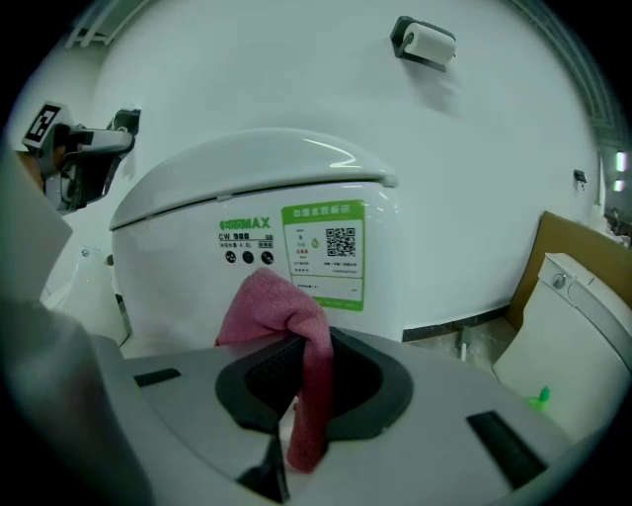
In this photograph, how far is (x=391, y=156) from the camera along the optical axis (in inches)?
12.03

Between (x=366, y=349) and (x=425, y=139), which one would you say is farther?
(x=425, y=139)

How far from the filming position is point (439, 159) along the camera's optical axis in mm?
291

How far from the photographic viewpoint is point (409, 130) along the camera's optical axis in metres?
0.274

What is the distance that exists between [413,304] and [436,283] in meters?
0.112

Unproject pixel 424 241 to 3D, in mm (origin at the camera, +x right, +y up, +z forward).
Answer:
(306, 38, 380)

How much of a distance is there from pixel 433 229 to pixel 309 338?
452 mm

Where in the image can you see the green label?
[323, 252]

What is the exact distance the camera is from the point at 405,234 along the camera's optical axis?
0.376m

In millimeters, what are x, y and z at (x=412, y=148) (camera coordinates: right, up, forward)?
(234, 266, 291)

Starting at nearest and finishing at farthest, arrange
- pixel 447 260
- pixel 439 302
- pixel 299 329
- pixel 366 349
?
pixel 366 349 → pixel 299 329 → pixel 447 260 → pixel 439 302

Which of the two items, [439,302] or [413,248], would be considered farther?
[439,302]

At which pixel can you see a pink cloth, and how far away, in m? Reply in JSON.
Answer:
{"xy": [314, 371], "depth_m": 0.086}

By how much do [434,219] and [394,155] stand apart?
0.682 ft

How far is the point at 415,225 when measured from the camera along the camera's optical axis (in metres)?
0.366

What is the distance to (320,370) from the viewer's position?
8.6 centimetres

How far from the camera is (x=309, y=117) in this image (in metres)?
0.281

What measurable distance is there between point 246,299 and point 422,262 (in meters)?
0.478

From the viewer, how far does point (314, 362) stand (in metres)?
0.087
